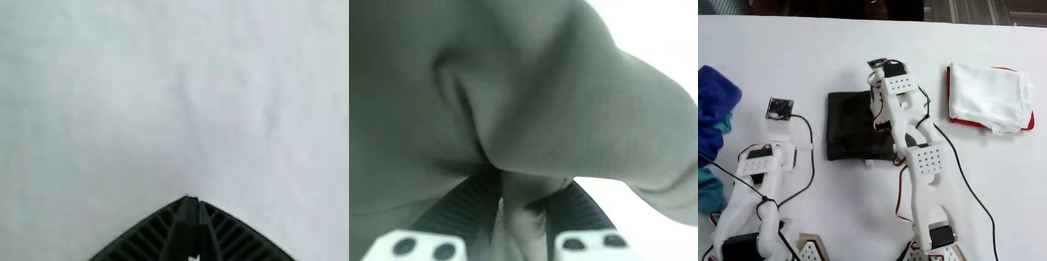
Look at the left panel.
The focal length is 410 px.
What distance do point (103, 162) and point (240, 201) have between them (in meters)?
0.047

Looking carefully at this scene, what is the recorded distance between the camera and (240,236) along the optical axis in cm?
10.5

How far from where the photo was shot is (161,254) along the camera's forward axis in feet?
0.336

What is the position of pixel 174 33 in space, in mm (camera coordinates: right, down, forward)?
(0, -31, 135)

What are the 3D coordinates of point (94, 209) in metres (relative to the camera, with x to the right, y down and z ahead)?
(-0.026, 0.026, 0.139)

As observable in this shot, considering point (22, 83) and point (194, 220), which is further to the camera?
point (22, 83)

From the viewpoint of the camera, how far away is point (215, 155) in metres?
0.132

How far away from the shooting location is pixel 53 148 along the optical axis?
142 mm

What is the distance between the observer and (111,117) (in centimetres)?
13.9

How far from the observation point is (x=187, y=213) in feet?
0.389

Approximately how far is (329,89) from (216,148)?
0.040 metres

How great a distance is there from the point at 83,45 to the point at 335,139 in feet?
0.284

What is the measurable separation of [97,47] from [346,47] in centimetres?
7.9

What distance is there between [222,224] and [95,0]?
8.3 centimetres

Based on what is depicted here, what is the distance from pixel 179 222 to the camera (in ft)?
0.376

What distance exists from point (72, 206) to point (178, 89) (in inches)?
2.08

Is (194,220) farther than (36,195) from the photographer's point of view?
No

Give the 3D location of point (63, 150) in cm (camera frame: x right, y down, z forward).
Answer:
(-3.7, 0.7, 14.2)

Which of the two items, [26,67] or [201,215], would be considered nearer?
[201,215]

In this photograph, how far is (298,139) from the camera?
127mm

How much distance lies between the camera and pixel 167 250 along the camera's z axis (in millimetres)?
105
